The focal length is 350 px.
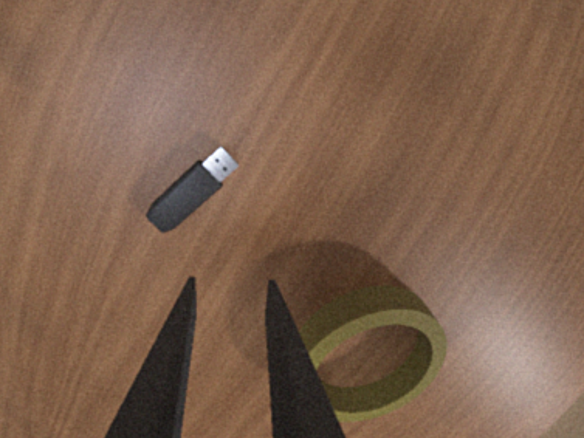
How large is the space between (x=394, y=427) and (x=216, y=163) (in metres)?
0.261

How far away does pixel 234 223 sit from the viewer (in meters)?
0.175

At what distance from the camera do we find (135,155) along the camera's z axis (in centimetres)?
15.5

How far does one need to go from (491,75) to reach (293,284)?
160mm

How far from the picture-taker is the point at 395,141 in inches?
6.69

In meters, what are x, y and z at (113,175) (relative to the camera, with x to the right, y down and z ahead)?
(-0.087, -0.022, 0.157)

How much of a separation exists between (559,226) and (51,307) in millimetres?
348

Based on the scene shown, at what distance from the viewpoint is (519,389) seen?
275mm

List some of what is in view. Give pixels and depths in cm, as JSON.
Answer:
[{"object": "USB stick", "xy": [191, 191], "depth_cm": 15.8}]

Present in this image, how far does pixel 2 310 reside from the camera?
176mm

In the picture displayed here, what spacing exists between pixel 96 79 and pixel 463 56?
18.3 cm

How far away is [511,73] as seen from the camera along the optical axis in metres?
0.164

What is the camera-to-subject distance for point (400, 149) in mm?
172

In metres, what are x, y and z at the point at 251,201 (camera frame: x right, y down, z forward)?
(-0.020, -0.008, 0.172)

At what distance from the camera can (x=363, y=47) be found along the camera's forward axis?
151 mm
